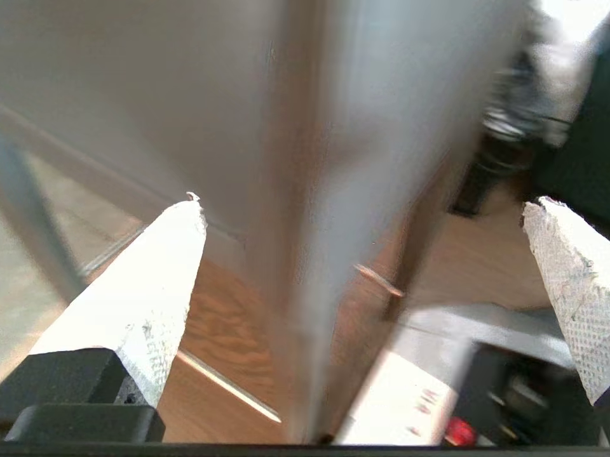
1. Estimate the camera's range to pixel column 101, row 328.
0.087 meters, roughly.
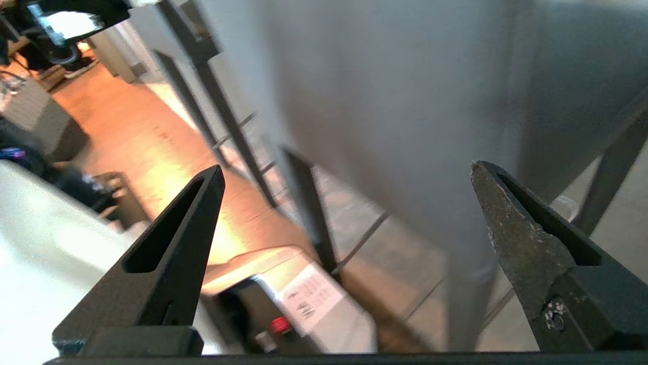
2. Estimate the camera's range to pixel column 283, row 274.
0.663 meters, roughly.
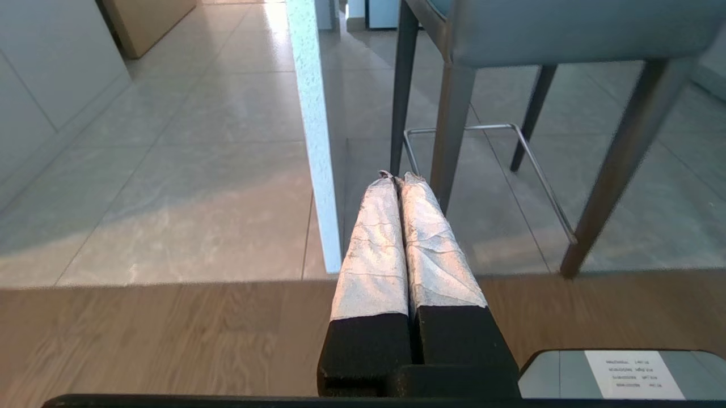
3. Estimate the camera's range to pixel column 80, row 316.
0.811 meters, roughly.
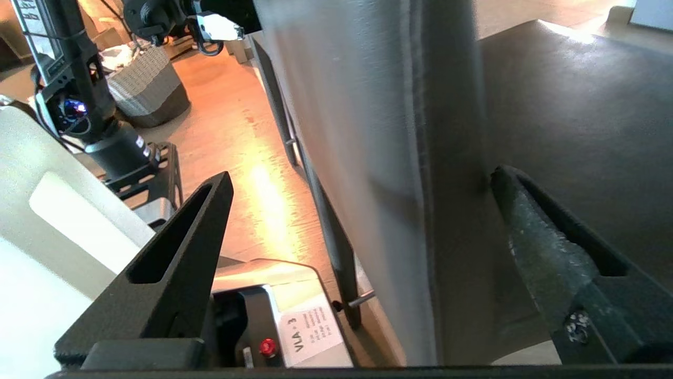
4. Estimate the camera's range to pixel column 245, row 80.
2.100 meters, roughly.
